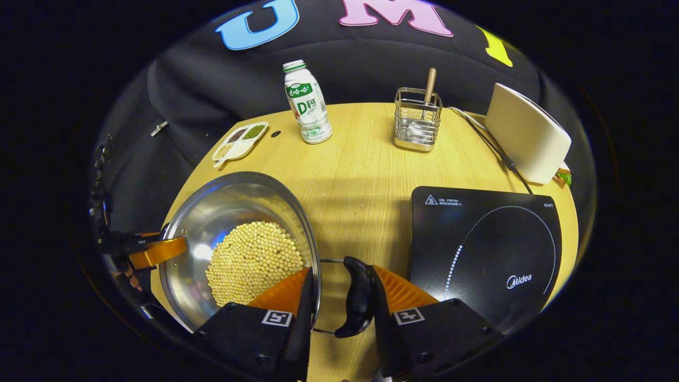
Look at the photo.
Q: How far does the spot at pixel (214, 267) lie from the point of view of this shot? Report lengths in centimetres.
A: Roughly 18.9 centimetres from the viewpoint.
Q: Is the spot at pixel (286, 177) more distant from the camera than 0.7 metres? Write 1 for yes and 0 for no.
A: 0
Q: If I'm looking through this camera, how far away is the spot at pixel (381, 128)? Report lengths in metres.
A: About 0.349 metres.
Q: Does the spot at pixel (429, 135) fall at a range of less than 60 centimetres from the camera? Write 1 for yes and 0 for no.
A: 1
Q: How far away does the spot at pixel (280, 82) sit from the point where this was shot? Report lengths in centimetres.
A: That's 46.6 centimetres.
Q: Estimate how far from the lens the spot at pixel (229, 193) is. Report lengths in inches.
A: I'd say 8.1 inches.
